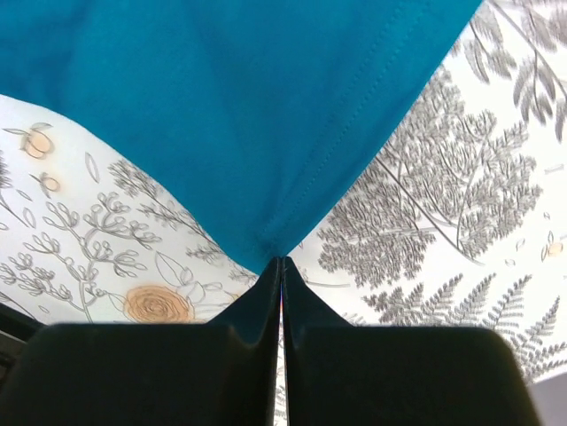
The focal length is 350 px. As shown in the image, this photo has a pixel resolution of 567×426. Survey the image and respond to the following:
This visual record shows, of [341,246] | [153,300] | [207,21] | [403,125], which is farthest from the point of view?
[153,300]

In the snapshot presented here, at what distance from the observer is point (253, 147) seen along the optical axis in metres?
0.145

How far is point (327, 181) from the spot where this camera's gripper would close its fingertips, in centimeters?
4.0

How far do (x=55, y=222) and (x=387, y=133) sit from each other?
0.160 m

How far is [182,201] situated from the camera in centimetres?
16.0

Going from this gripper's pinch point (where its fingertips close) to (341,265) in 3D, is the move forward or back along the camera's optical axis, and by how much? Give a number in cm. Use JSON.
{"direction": "forward", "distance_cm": 3.4}

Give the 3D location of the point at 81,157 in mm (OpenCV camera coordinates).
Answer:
(-87, -25, 148)

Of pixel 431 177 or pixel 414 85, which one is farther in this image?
pixel 431 177

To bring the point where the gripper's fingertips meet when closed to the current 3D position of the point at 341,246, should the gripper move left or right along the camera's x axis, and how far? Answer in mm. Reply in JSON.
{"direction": "right", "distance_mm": 30}

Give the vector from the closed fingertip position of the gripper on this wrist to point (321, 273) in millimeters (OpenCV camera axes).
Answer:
(21, 11, 37)

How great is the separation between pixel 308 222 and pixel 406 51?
0.261ft

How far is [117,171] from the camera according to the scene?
0.498ft

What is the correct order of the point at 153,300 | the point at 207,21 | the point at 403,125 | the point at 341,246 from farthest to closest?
the point at 153,300
the point at 341,246
the point at 403,125
the point at 207,21

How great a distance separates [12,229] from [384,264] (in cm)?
18.8

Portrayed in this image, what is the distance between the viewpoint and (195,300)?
0.199 m

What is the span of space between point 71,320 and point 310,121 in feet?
0.616

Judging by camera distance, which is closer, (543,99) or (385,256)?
(543,99)

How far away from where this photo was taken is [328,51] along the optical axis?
123 mm

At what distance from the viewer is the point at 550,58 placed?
0.124m

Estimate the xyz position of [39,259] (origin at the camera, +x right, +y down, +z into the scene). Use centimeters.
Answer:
(-12.9, 2.3, 18.2)

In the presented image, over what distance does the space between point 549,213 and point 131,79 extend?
0.193m

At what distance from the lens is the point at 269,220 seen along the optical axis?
163 millimetres

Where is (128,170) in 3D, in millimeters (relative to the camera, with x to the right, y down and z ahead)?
(-68, -20, 152)

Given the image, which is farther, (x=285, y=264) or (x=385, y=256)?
(x=385, y=256)

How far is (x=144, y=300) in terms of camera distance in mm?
199

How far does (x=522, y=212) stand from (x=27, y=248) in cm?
24.6

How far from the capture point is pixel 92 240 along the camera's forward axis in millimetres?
174
